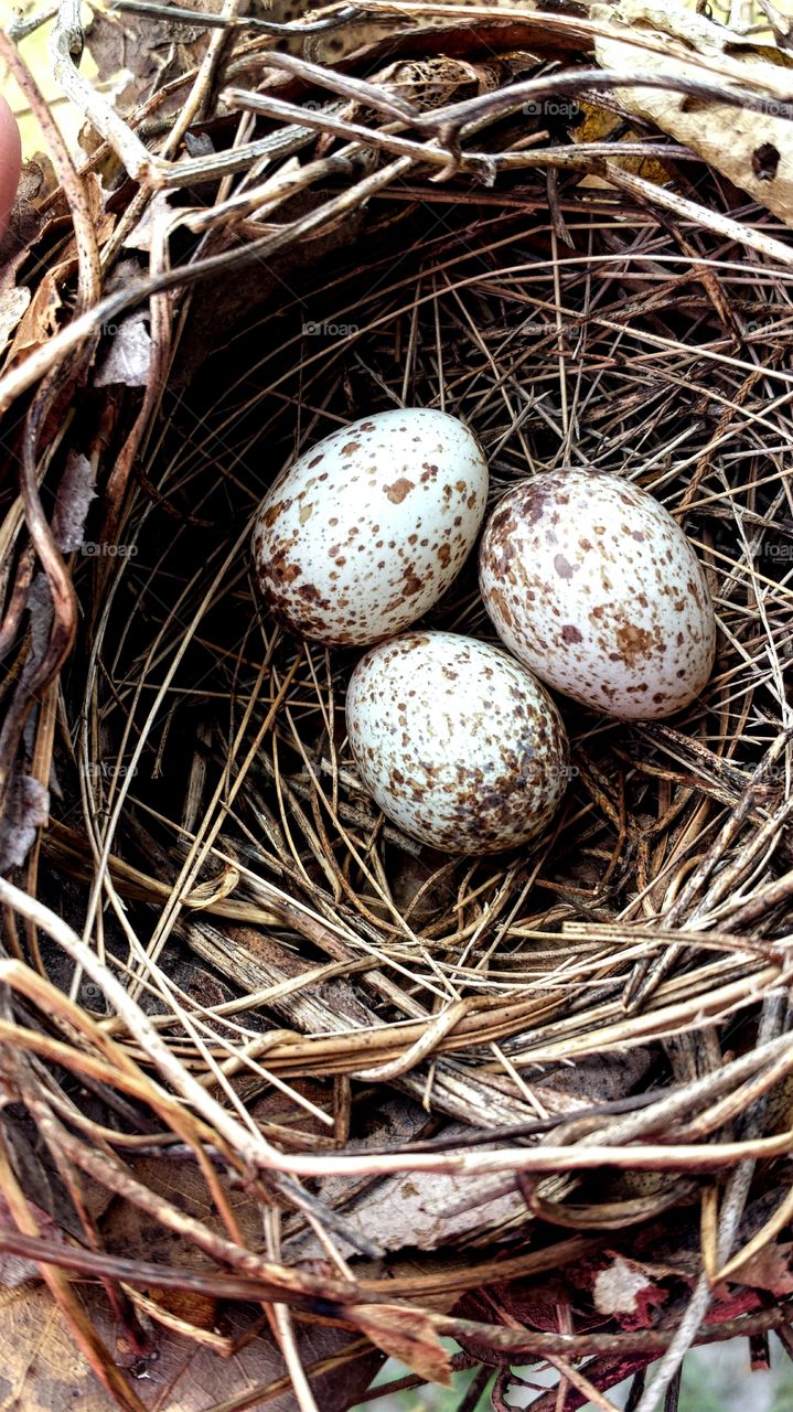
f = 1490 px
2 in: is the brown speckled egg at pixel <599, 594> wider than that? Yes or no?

no

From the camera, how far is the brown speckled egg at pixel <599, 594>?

Somewhere near 12.9 cm.

